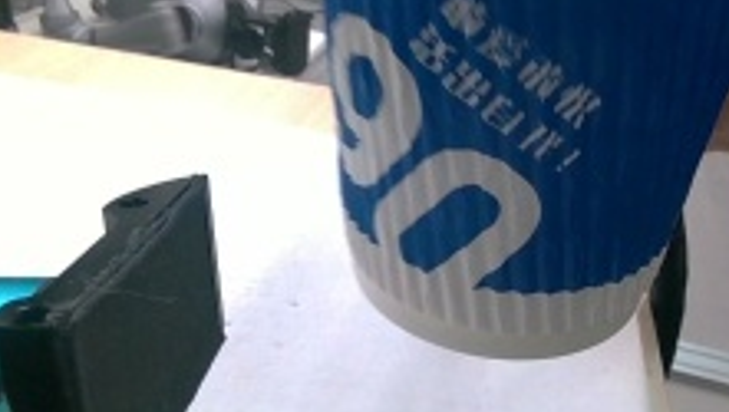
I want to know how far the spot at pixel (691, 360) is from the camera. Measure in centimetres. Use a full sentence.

The z-distance from the camera to the spot at pixel (691, 360) is 128 centimetres.

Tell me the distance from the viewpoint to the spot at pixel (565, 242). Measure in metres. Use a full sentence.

Relative to the camera, the spot at pixel (565, 242) sits at a depth of 0.09 metres.

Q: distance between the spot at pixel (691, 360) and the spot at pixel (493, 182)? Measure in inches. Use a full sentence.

The Euclidean distance from the spot at pixel (691, 360) to the spot at pixel (493, 182) measures 54 inches.

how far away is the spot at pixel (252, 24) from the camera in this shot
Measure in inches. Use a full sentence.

The distance from the camera to the spot at pixel (252, 24) is 77 inches.

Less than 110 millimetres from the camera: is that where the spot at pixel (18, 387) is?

Yes

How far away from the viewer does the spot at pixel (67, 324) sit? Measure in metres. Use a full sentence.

The depth of the spot at pixel (67, 324) is 0.07 metres.

